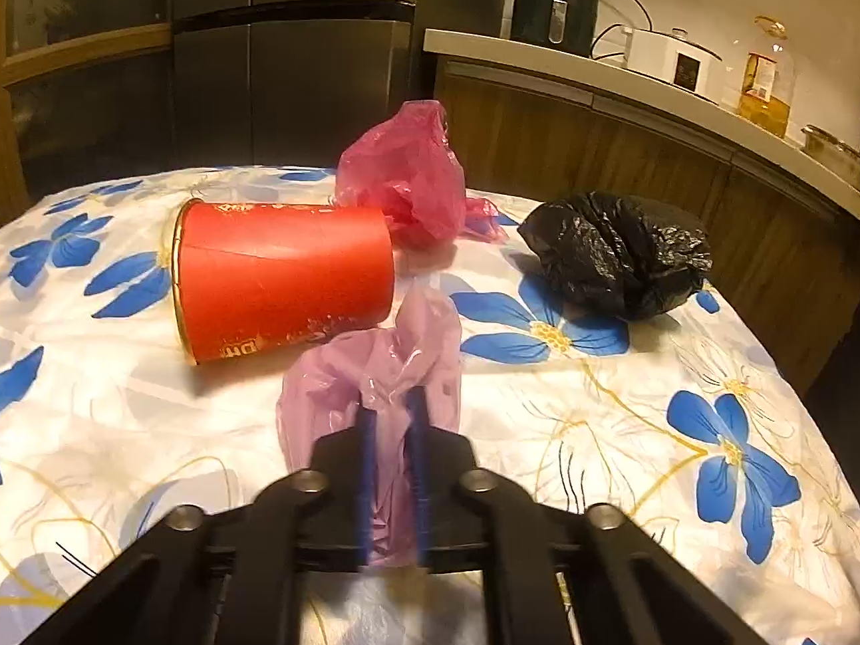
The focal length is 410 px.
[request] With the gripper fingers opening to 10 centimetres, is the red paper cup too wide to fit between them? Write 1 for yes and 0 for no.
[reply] 0
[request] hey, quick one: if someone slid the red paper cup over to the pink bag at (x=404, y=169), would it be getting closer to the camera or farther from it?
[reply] farther
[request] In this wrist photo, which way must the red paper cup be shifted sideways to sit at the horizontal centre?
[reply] right
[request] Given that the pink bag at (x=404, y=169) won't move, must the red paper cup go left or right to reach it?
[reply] right
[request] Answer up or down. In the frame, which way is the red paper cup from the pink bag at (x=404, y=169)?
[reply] down
